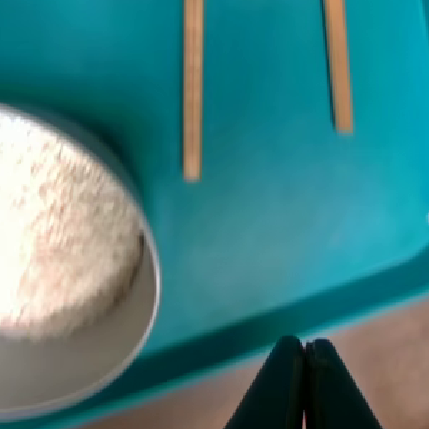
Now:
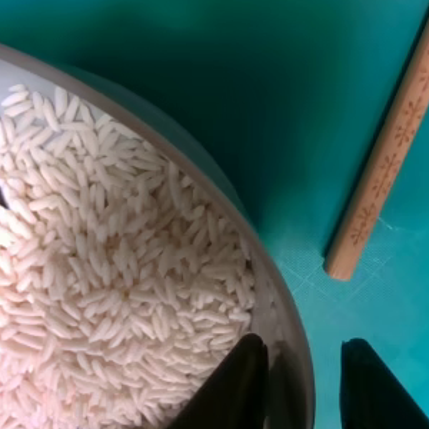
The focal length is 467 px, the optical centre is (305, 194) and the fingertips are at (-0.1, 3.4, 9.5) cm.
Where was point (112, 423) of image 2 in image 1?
[77, 295]
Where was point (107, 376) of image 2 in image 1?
[65, 266]
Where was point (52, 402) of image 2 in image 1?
[39, 290]
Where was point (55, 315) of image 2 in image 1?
[25, 238]
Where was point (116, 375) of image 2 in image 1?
[70, 264]
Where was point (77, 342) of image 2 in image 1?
[42, 250]
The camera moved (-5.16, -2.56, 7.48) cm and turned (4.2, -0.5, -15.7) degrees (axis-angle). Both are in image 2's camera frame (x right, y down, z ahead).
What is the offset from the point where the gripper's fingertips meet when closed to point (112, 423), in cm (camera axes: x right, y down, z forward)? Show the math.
In image 1: (77, 295)
Lens distortion: small
With the camera's turn undone = (77, 295) rotated by (-4.2, 0.5, 15.7) degrees = (55, 264)
Parallax in y = 264 − 423 = -159 px
Pixels from centre = 264 − 194 = 70 px
Depth = (focal length × move down − pixels from centre × move ahead) / parallax = (467 × (-2.56) − 70 × 7.48) / (-159) = (-1195.52 − 523.6) / (-159) = -1719.12 / (-159) = 10.8 cm
Right of the camera = (x − centre x) × depth / focal length = (112 − 305) × 10.8 / 467 = -4.5 cm
Down from the camera = (y − centre y) × depth / focal length = (423 − 194) × 10.8 / 467 = 5.3 cm
Offset = (right, down, depth) − fingertips = (-4.5, 5.3, 10.8) − (-0.1, 3.4, 9.5) = (-4.4, 1.9, 1.3) cm
Would closing now pinch that exact spot? no
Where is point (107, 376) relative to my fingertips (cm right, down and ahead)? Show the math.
In image 1: (65, 266)
Lens distortion: small
With the camera's turn undone = (65, 266) rotated by (-4.2, 0.5, 15.7) degrees = (53, 233)
Parallax in y = 233 − 376 = -143 px
Pixels from centre = 233 − 194 = 39 px
Depth = (focal length × move down − pixels from centre × move ahead) / parallax = (467 × (-2.56) − 39 × 7.48) / (-143) = (-1195.52 − 291.72) / (-143) = -1487.24 / (-143) = 10.4 cm
Right of the camera = (x − centre x) × depth / focal length = (107 − 305) × 10.4 / 467 = -4.4 cm
Down from the camera = (y − centre y) × depth / focal length = (376 − 194) × 10.4 / 467 = 4.1 cm
Offset = (right, down, depth) − fingertips = (-4.4, 4.1, 10.4) − (-0.1, 3.4, 9.5) = (-4.3, 0.7, 0.9) cm
Would closing now pinch that exact spot? maybe
